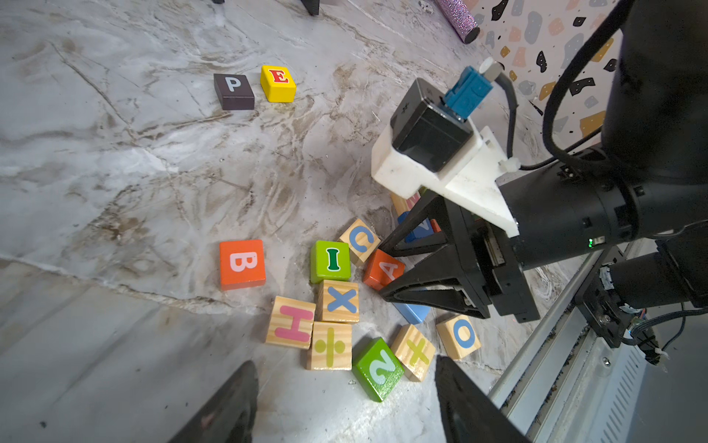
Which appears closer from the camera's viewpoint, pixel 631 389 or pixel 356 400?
pixel 356 400

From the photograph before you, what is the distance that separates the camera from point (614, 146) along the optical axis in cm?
11.5

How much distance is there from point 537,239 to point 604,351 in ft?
0.997

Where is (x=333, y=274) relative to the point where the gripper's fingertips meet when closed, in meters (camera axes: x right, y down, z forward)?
(-0.013, -0.018, 0.099)

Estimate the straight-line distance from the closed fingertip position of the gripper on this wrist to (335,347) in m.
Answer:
0.086

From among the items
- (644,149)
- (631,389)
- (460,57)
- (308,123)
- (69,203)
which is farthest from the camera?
(460,57)

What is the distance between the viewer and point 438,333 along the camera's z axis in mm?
231

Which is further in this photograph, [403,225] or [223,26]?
[223,26]

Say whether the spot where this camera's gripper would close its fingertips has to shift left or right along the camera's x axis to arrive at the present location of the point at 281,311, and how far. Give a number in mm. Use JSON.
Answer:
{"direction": "left", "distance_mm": 47}

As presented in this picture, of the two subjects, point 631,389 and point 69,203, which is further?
point 631,389

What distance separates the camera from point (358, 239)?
0.223m

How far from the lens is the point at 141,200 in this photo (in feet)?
0.592

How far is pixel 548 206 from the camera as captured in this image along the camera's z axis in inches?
5.69

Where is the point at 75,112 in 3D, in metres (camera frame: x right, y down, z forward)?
(-0.207, -0.084, 0.188)

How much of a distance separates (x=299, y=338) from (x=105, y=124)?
214 mm

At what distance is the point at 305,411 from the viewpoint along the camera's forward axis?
0.546ft

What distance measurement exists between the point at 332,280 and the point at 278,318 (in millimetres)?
48

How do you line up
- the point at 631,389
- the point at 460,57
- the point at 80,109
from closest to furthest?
the point at 80,109, the point at 631,389, the point at 460,57

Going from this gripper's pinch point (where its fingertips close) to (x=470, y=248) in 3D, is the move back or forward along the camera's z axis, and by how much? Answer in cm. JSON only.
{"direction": "forward", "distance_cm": 5.4}

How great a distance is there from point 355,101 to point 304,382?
30.4 cm

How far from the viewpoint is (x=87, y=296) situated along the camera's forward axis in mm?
148

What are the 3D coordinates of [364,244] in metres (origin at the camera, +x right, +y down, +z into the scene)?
(0.013, 0.012, 0.224)

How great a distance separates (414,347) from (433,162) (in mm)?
141

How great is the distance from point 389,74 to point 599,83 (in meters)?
0.512

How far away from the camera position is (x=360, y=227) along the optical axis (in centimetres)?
22.9

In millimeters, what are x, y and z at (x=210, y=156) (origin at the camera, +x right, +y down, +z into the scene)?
(-121, -60, 215)

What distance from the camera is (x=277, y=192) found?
227 mm
